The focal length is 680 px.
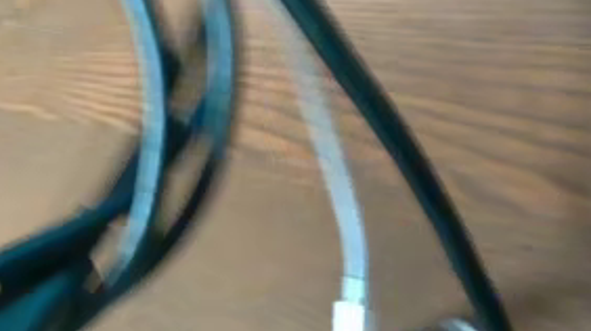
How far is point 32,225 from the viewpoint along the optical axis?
613 millimetres

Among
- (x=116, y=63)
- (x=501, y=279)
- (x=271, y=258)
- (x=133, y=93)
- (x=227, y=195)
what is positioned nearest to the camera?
(x=501, y=279)

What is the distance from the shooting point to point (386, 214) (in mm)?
365

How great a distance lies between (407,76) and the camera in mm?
398

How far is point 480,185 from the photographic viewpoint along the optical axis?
33.6cm

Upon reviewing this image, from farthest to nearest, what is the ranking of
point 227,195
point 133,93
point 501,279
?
point 133,93, point 227,195, point 501,279

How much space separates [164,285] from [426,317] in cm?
19.9

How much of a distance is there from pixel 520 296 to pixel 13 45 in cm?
76.6

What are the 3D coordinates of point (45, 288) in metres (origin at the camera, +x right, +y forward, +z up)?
(-0.044, 0.118, -0.021)

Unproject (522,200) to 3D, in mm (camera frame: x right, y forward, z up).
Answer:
(104, 319, -15)

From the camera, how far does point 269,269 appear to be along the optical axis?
40.2 cm

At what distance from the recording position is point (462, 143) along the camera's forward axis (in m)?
0.354

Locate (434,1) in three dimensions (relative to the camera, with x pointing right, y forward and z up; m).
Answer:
(0.084, 0.411, 0.100)

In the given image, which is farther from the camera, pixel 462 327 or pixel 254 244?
pixel 254 244

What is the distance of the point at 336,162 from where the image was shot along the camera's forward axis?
0.405m

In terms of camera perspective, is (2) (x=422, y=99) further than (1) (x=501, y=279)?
Yes

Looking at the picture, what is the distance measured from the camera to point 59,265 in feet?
0.390

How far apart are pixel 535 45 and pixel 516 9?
1.15 inches

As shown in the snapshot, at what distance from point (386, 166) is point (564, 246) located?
11.0cm

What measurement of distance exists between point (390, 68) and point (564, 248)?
15.7 centimetres

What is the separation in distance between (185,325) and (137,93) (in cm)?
24.8

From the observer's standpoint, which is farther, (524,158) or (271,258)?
(271,258)

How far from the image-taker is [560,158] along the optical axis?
316 mm
